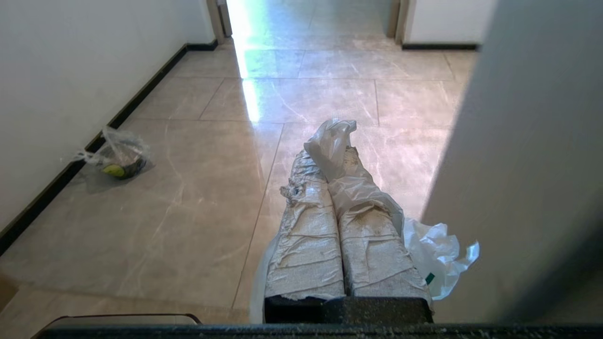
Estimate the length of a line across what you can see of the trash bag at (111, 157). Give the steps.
Real size ~ 18.4 cm
Opposite edges: (105, 173), (122, 130)
Size in pixels = sqrt((122 - 105)**2 + (173 - 130)**2) = 46 px
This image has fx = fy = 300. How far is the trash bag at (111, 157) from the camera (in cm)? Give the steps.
Depth = focal length * real size / size in pixels = 300 * 18.4 / 46 = 120.0 cm
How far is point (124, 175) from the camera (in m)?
1.165
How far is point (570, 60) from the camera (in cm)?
16.3
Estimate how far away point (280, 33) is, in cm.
219.5
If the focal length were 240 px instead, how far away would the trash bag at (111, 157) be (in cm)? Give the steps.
Depth = focal length * real size / size in pixels = 240 * 18.4 / 46 = 96.0 cm
